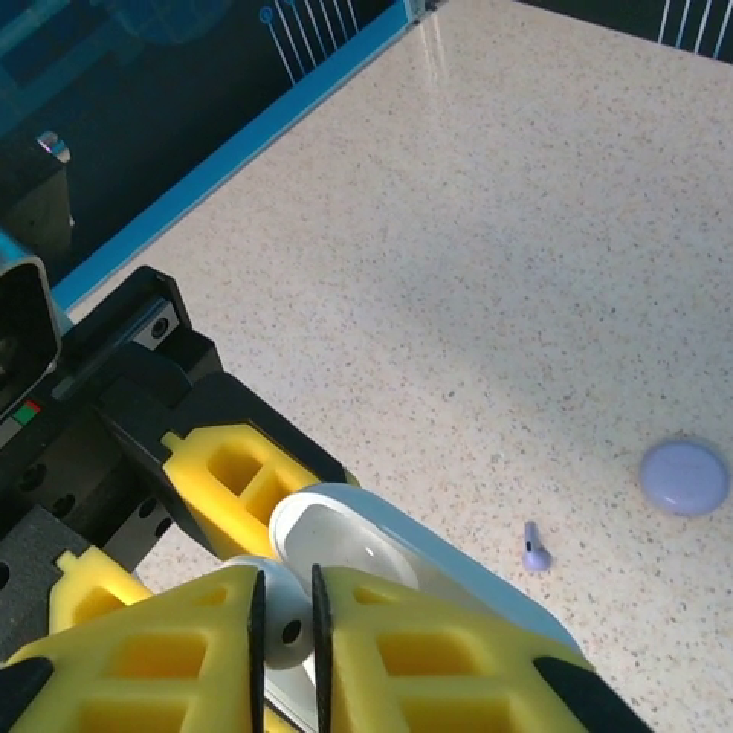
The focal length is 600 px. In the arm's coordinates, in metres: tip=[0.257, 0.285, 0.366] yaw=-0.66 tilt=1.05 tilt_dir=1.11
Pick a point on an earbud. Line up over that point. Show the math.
Earbud: at (286, 602)
Going straight down, the gripper lands at: (289, 594)
Gap right in the picture ≈ 0.000 m
Gap up in the picture ≈ -0.001 m
Picture right, in the arm's axes = (cos(yaw), sin(yaw)) = (cos(-0.66), sin(-0.66)) = (0.790, -0.613)
Picture up, in the arm's axes = (-sin(yaw), cos(yaw)) = (0.613, 0.790)
Move = gap right × picture right + gap up × picture up = 0.000 × (0.790, -0.613) + (-0.001) × (0.613, 0.790) = (-0.001, -0.001) m
Goal = tip + move = (0.257, 0.285) + (-0.001, -0.001) = (0.256, 0.284) m
Length of the move = √((-0.001)² + (-0.001)²) = 0.001 m
Already lined up (within 0.02 m)? 0.001 < 0.02, so yes
